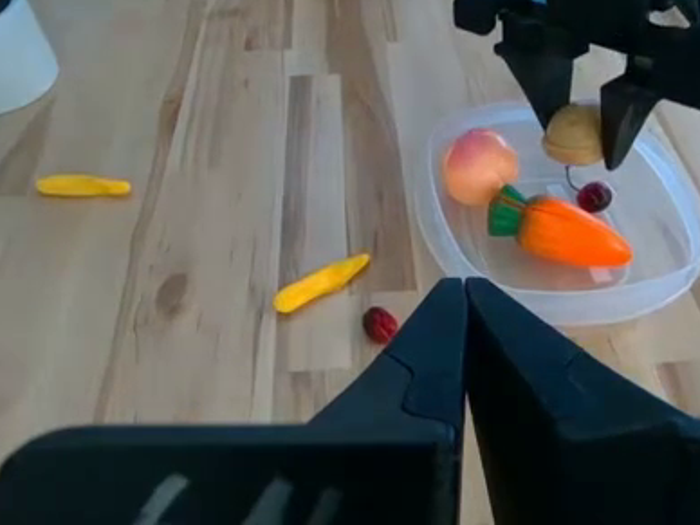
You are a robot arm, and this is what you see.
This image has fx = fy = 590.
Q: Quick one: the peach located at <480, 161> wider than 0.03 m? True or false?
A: True
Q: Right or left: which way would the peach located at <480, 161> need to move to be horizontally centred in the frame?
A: Left
